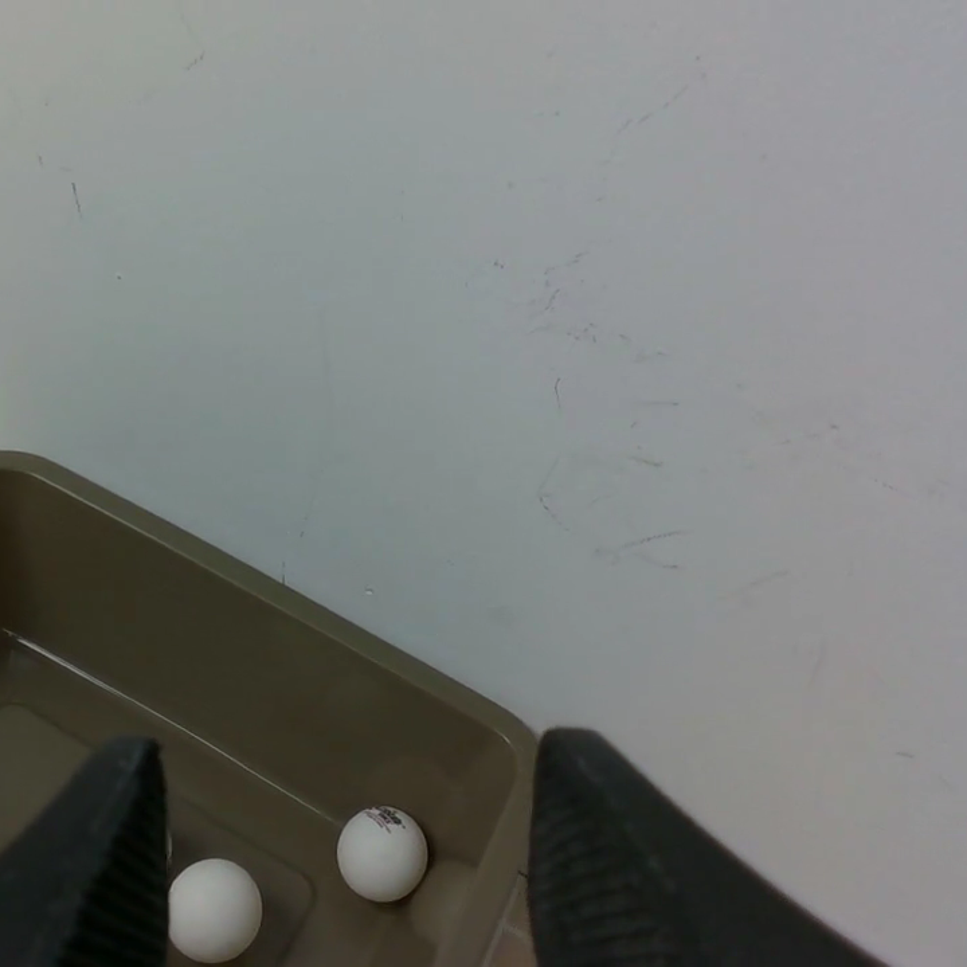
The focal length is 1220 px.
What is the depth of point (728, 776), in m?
0.502
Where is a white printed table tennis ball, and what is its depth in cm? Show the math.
Position in the image: (384, 850)
Opposite edges: (361, 812), (403, 896)
Apparent span = √((403 − 361)² + (896 − 812)²) = 94 px
Physical span ≈ 3.9 cm
Distance = focal length × physical span ÷ apparent span = 1220 × 3.9 ÷ 94 = 50.6 cm
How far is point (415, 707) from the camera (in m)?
0.532
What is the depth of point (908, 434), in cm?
39.8
